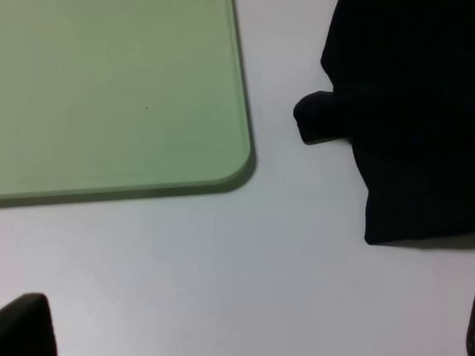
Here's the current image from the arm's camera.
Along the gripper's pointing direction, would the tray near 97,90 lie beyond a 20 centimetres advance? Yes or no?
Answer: Yes.
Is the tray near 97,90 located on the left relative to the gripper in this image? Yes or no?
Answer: Yes.
